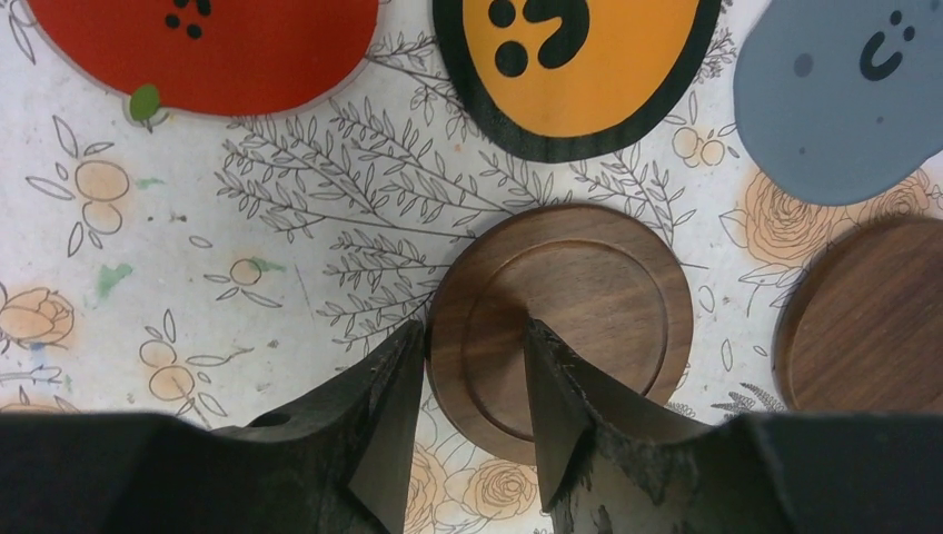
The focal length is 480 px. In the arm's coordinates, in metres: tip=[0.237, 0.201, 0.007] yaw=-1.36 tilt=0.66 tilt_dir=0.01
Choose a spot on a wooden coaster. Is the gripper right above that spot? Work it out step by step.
Wooden coaster: at (571, 266)
Where the gripper would land: (473, 330)
Error right in the image ≈ 0.032 m
Error up in the image ≈ 0.019 m
Image right, in the arm's axes = (cos(yaw), sin(yaw)) = (cos(-1.36), sin(-1.36)) = (0.209, -0.978)
Image up, in the arm's axes = (-sin(yaw), cos(yaw)) = (0.978, 0.209)
Move = error right · image right + error up · image up = 0.032 · (0.209, -0.978) + 0.019 · (0.978, 0.209) = (0.025, -0.027) m
New position = tip + move = (0.237, 0.201) + (0.025, -0.027) = (0.262, 0.174) m
Length of the move = √(0.025² + (-0.027)²) = 0.037 m
Lined up (within 0.02 m)? 0.037 ≥ 0.02, so no
